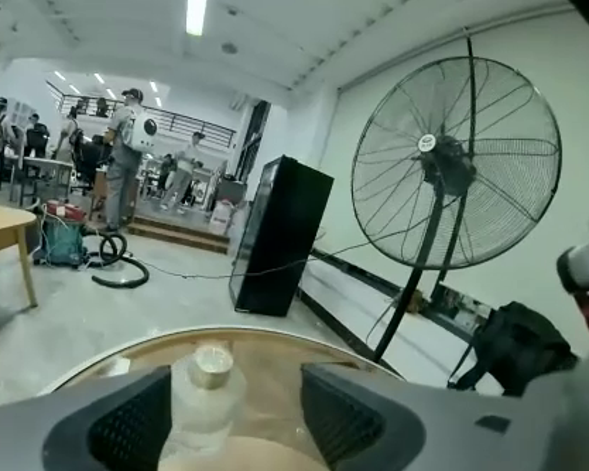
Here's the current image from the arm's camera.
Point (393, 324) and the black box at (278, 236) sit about eighty-six centimetres from each other.
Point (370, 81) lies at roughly two hundred twenty-two centimetres from the camera.
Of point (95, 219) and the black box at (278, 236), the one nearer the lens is the black box at (278, 236).
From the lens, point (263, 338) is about thirty-nine centimetres away.
